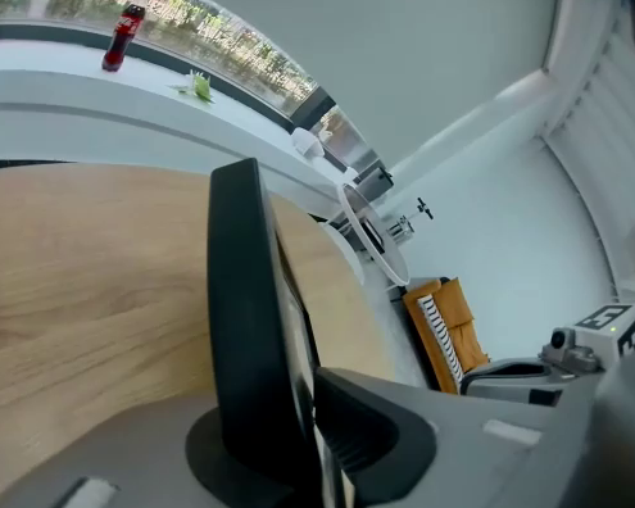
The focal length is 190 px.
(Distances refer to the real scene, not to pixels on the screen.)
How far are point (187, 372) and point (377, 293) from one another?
1919 millimetres

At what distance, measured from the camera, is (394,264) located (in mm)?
989

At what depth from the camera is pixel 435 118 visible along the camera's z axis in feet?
3.813

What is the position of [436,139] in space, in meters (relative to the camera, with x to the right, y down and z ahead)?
(0.999, -0.991, 1.389)

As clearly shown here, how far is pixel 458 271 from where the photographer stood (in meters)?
2.132

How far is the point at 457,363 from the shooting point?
1.598 meters

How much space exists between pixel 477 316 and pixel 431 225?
131.5 cm

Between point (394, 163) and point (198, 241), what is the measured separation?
5.731 ft

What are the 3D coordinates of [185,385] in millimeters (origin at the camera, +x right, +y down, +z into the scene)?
(-96, 93, 102)

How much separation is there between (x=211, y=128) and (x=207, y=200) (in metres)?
0.521

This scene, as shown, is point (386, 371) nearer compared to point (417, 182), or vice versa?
point (386, 371)

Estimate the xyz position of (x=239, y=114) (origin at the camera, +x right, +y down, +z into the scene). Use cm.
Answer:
(-29.8, -55.3, 64.9)

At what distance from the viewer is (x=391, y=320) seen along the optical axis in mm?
1785

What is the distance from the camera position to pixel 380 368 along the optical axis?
305 mm

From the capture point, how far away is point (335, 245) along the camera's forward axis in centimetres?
43.7

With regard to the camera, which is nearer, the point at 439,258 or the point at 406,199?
the point at 406,199

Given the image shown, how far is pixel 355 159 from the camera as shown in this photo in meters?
1.752

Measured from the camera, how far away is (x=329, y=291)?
0.313 meters

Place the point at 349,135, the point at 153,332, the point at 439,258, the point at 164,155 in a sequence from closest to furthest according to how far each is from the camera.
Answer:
1. the point at 153,332
2. the point at 164,155
3. the point at 349,135
4. the point at 439,258

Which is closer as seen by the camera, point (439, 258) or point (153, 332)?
point (153, 332)

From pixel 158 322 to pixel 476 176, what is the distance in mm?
3006

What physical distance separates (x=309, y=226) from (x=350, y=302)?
17.1cm

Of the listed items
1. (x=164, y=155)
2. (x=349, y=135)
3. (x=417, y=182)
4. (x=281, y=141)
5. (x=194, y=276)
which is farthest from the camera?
(x=417, y=182)
